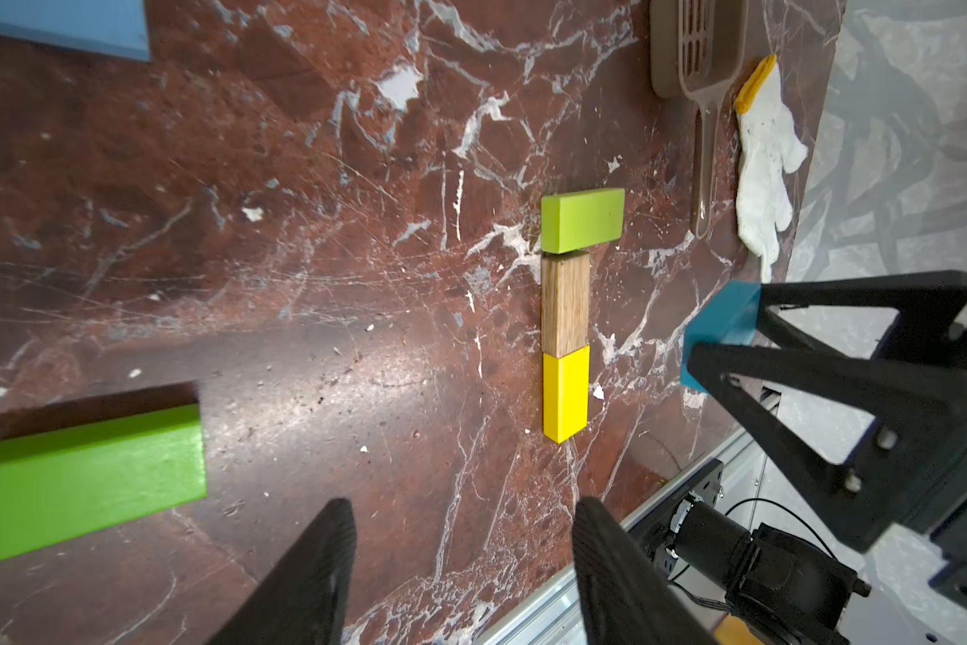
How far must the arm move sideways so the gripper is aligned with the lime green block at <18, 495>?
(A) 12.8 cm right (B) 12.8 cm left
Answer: B
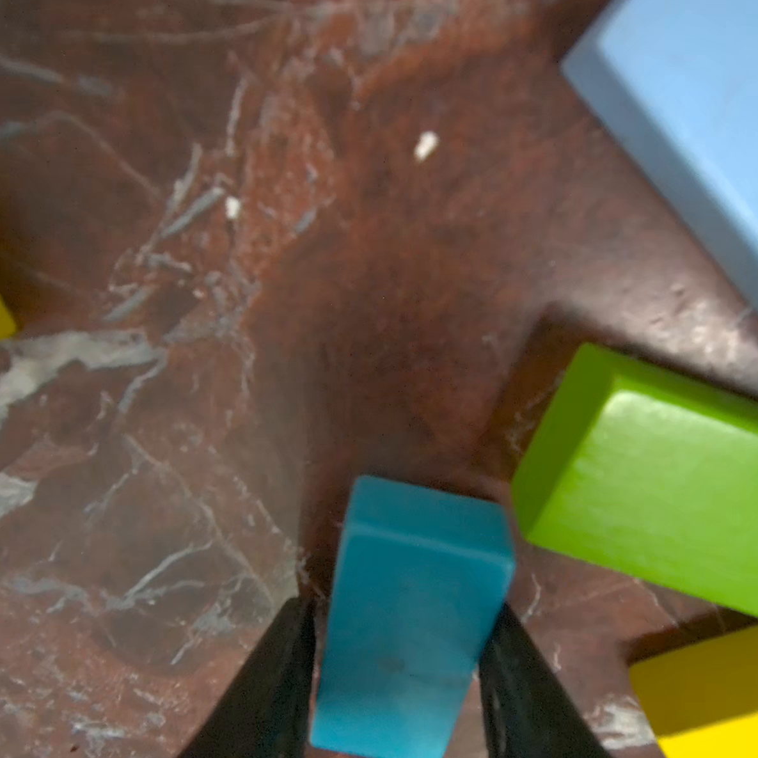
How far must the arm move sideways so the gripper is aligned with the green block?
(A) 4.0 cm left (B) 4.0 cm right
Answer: B
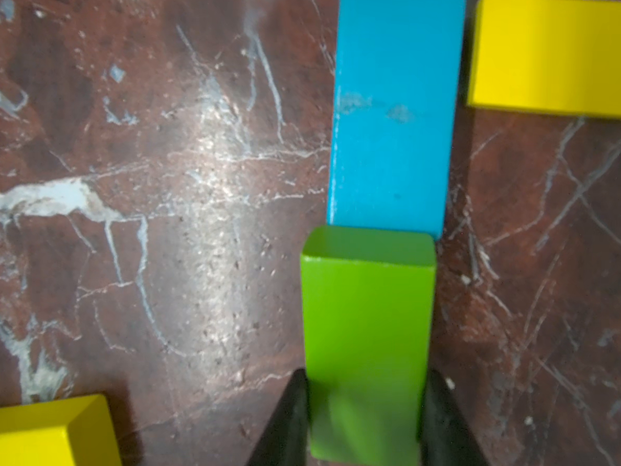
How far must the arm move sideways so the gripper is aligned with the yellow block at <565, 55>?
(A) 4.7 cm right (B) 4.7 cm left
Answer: A
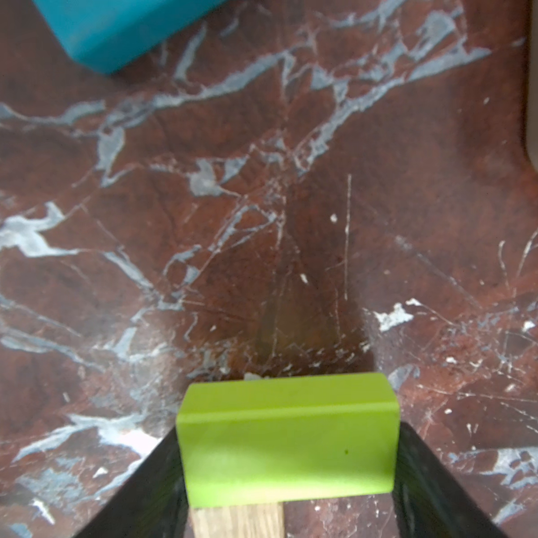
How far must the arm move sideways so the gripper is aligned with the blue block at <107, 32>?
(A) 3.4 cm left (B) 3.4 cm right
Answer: A
